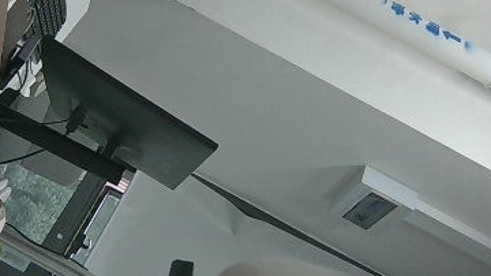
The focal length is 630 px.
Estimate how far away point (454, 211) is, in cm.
254.6
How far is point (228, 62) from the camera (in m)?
2.478
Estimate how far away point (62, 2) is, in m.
1.415
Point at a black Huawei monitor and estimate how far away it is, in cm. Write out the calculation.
Position in the image: (139, 133)
Edge pixels: (44, 73), (194, 170)
Size in pixels = √((194 − 44)² + (170 − 73)²) = 179 px
Real size ≈ 31.6 cm
Distance from the camera = focal length × real size / size in pixels = 630 × 31.6 / 179 = 111.2 cm
